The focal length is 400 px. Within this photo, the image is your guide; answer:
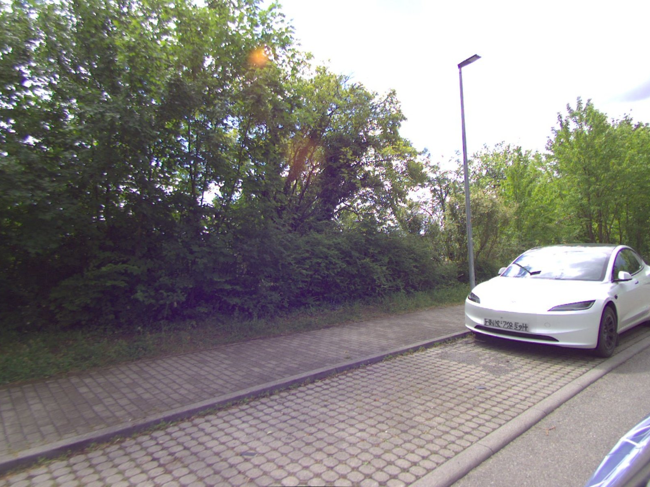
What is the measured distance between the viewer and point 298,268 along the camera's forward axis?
7.67 meters

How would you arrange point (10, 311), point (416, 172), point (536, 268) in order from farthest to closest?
point (416, 172) → point (536, 268) → point (10, 311)

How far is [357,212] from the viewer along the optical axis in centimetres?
1149

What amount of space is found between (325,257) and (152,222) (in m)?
3.32

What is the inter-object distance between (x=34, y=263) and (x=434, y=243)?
953cm

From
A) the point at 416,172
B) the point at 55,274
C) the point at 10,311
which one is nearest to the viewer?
the point at 10,311

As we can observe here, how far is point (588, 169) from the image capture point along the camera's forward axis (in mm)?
19471

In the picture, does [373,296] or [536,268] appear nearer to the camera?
[536,268]

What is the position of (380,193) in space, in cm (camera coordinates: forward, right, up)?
(944, 129, 112)

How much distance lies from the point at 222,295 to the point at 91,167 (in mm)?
3067

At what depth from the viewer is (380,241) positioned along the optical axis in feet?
30.2

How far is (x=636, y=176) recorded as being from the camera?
18208 mm

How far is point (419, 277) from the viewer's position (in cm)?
1044

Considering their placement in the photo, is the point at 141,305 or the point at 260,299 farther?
the point at 260,299

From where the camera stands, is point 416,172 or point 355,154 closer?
point 355,154

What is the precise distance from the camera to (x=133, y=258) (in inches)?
300

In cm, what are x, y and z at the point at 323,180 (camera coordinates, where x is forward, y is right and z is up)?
(1032, -3, 156)

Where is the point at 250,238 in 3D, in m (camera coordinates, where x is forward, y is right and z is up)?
(7.05, -1.32, 0.08)

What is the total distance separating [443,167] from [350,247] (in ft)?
25.0

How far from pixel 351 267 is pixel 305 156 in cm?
327

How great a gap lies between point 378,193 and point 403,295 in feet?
7.73

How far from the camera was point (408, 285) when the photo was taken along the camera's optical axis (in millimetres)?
10121

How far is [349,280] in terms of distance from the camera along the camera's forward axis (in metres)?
8.98
